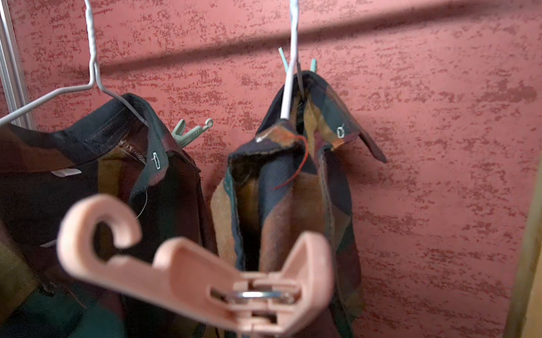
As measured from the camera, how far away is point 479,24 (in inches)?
12.65

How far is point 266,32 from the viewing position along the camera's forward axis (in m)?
0.393

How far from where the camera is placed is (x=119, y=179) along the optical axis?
0.300 metres

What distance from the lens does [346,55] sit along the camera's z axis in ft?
1.204

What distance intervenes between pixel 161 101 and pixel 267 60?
7.53 inches

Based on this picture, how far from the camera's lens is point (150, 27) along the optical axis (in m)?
0.455

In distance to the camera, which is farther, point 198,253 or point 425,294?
point 425,294

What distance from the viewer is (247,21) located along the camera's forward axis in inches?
15.70

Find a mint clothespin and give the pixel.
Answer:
(181, 139)

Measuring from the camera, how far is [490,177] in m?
0.347

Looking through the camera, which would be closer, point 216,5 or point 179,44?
point 216,5

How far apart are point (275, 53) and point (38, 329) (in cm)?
35.9

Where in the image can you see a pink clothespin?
(194, 281)

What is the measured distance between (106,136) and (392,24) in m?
0.317

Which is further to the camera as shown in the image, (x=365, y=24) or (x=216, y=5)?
(x=216, y=5)

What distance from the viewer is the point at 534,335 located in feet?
0.709

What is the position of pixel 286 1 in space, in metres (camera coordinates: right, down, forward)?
(0.015, -0.185, 0.377)

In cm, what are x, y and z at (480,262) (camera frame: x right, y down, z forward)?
(23.4, 10.1, 36.8)

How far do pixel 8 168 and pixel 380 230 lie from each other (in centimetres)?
39.2
